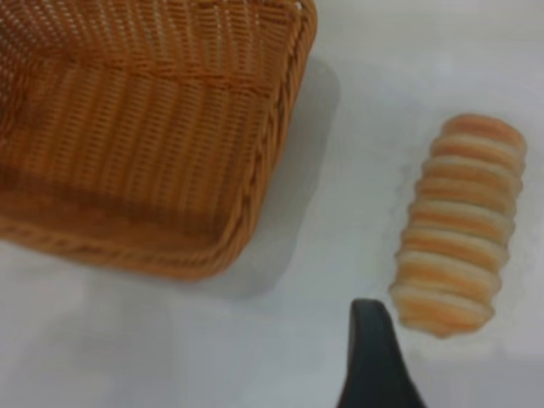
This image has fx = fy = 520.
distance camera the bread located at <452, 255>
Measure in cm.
30.5 centimetres from the camera.

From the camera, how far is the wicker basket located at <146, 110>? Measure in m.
I'd estimate 0.430 metres.

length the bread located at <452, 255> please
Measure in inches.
I'd say 5.6 inches.

